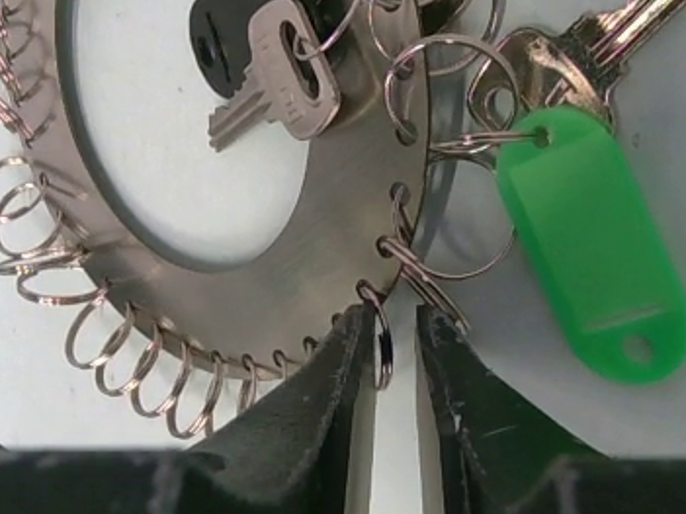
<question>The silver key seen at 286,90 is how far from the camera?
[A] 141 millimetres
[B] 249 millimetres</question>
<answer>A</answer>
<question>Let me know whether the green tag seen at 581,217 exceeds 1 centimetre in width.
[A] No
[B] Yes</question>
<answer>B</answer>
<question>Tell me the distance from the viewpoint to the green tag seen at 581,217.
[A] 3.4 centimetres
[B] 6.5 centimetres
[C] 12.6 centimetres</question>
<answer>C</answer>
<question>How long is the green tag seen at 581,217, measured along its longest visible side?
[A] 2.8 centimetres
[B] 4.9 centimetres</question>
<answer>B</answer>
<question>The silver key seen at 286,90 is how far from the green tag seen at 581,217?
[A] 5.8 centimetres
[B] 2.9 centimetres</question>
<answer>A</answer>
